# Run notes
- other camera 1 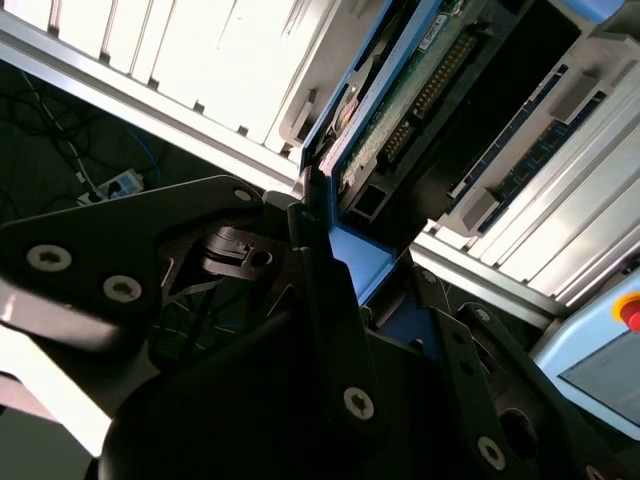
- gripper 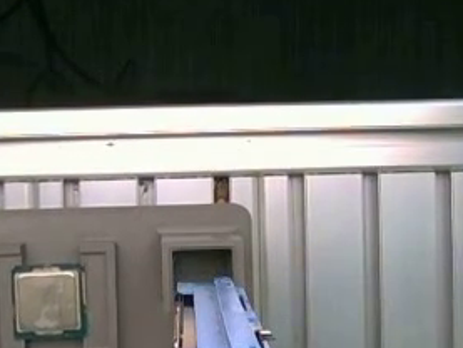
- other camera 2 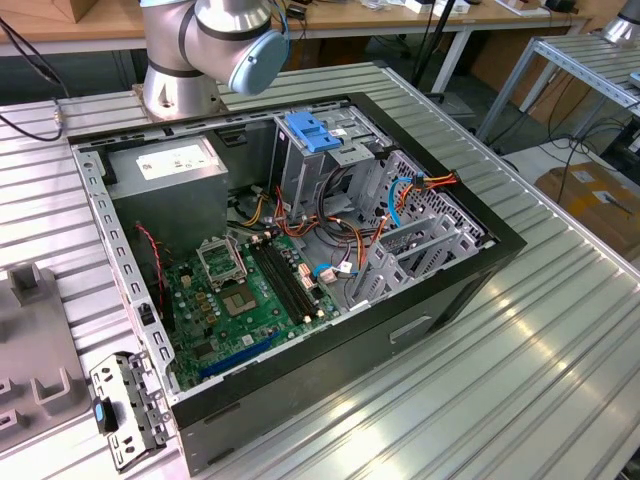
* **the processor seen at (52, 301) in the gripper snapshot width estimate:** 36 millimeters
